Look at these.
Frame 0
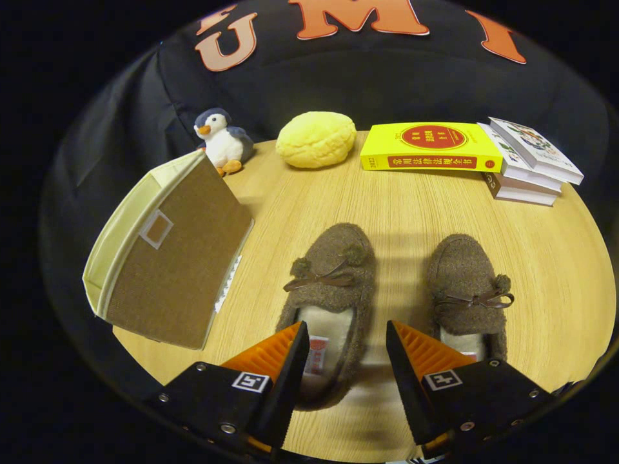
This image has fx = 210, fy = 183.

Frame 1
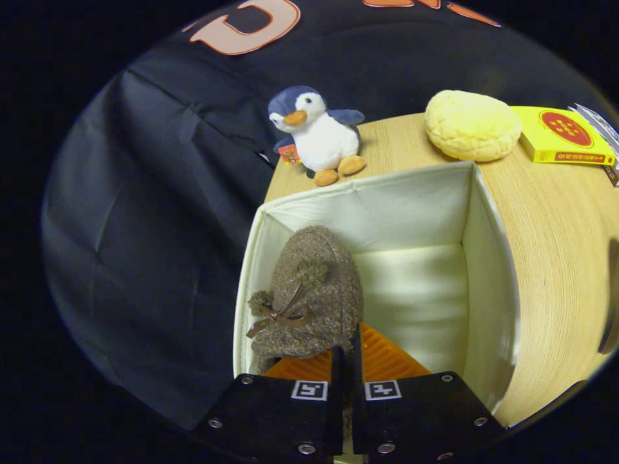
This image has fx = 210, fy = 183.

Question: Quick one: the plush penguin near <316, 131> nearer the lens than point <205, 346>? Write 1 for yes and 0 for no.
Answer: 1

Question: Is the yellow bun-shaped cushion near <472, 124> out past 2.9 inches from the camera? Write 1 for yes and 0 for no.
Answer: 1

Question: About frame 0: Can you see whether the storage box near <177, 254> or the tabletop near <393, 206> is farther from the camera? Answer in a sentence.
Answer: Measured from the camera, the farther of the storage box near <177, 254> and the tabletop near <393, 206> is the tabletop.

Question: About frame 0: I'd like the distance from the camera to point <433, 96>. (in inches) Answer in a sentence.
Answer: Seen from the camera, point <433, 96> lies at a depth of 14.8 inches.

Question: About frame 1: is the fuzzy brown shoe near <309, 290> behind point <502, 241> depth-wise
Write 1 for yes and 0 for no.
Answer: 1

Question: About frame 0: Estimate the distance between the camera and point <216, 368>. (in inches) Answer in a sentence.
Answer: The range from the camera to point <216, 368> is 2.8 inches.

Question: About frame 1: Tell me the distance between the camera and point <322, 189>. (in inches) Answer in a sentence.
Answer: The camera's distance to point <322, 189> comes out to 6.6 inches.

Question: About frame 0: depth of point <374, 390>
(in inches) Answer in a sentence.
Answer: The depth of point <374, 390> is 6.2 inches.

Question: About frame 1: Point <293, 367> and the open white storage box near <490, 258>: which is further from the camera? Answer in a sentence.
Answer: As for point <293, 367> and the open white storage box near <490, 258>, the farther away is the open white storage box near <490, 258>.

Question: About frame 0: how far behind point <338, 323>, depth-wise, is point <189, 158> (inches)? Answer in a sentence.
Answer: Along the viewing axis, point <189, 158> lies beyond point <338, 323> by 3.0 inches.

